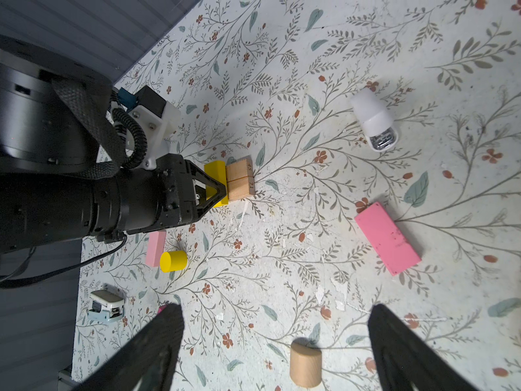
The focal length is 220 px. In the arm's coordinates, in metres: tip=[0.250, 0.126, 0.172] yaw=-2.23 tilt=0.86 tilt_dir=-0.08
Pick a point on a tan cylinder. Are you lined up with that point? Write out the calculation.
Tan cylinder: at (306, 364)
Spot straight below the gripper: (357, 272)
Error right in the image ≈ -0.055 m
Error up in the image ≈ -0.087 m
Image right, in the arm's axes = (cos(yaw), sin(yaw)) = (cos(-2.23), sin(-2.23)) = (-0.612, -0.790)
Image up, in the arm's axes = (-sin(yaw), cos(yaw)) = (0.790, -0.612)
Move = error right × image right + error up × image up = -0.055 × (-0.612, -0.790) + (-0.087) × (0.790, -0.612) = (-0.035, 0.097) m
Goal = tip + move = (0.250, 0.126) + (-0.035, 0.097) = (0.215, 0.223) m
Distance to move = √((-0.035)² + 0.097²) = 0.103 m
Lined up (within 0.02 m)? 0.103 ≥ 0.02, so no
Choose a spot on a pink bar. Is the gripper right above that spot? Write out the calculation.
Pink bar: at (386, 237)
Spot straight below the gripper: (357, 272)
Error right in the image ≈ 0.031 m
Error up in the image ≈ 0.033 m
Image right, in the arm's axes = (cos(yaw), sin(yaw)) = (cos(-2.23), sin(-2.23)) = (-0.612, -0.790)
Image up, in the arm's axes = (-sin(yaw), cos(yaw)) = (0.790, -0.612)
Move = error right × image right + error up × image up = 0.031 × (-0.612, -0.790) + 0.033 × (0.790, -0.612) = (0.007, -0.045) m
Goal = tip + move = (0.250, 0.126) + (0.007, -0.045) = (0.257, 0.081) m
Distance to move = √(0.007² + (-0.045)²) = 0.046 m
Lined up (within 0.02 m)? 0.046 ≥ 0.02, so no
